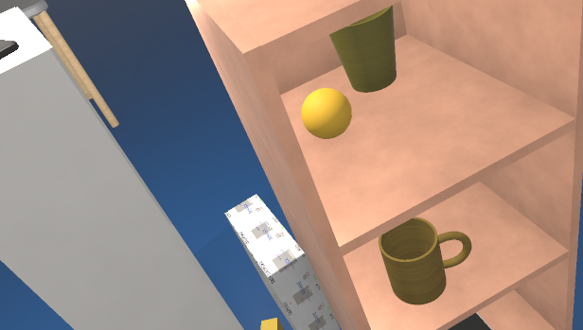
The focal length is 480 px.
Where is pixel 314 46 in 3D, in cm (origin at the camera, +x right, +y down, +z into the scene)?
(3.2, -16.0, 64.4)

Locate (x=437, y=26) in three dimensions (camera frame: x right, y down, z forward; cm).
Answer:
(18.5, -17.6, 59.5)

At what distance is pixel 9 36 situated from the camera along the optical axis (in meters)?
0.570

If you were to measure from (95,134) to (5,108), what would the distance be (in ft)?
0.280

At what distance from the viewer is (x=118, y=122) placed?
5.743 ft

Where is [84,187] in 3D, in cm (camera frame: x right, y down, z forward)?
(-22.8, 2.5, 53.7)

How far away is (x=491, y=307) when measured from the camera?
2.427ft

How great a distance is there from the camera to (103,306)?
1.990 feet

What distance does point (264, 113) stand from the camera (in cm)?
34.6

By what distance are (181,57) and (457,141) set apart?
1.777 meters

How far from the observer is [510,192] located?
61.9 centimetres

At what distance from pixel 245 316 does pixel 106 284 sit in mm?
361

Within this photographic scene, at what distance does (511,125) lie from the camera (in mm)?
463

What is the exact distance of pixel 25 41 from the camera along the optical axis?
0.528 metres

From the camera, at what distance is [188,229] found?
1152 millimetres
